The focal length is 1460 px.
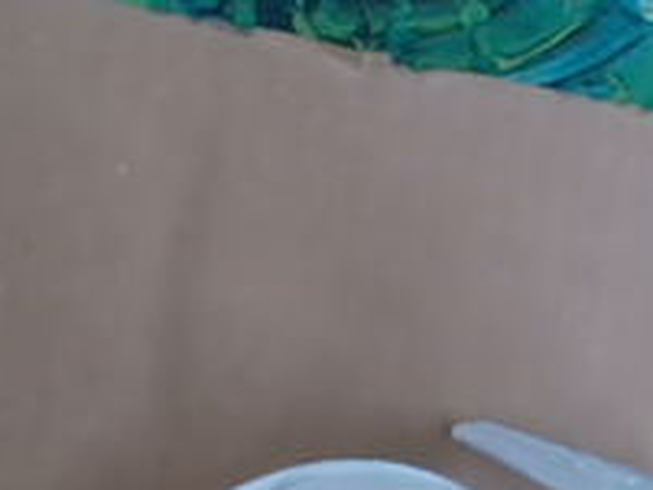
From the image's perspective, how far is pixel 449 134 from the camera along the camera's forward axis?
293mm

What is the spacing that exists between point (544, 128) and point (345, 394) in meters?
0.07

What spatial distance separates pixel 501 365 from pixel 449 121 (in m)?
0.05

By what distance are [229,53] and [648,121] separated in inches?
3.59

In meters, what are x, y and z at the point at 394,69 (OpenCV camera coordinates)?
(0.013, -0.034, 0.288)

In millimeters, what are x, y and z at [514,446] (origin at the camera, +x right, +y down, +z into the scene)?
(35, 38, 277)

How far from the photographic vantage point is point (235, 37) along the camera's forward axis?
277 millimetres

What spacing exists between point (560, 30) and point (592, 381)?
73 mm

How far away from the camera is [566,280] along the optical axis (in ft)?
1.00

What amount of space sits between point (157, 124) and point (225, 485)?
71mm

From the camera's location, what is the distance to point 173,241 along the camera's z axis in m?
0.28

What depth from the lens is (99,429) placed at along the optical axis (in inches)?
10.77

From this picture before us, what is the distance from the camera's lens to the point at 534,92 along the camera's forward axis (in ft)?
0.98

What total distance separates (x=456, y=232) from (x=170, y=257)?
5.9 cm

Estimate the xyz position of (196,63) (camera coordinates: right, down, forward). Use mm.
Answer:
(-24, -34, 275)

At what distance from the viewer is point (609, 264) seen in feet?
1.01

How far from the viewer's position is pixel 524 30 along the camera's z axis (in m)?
0.30

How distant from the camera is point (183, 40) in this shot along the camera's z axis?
0.899ft
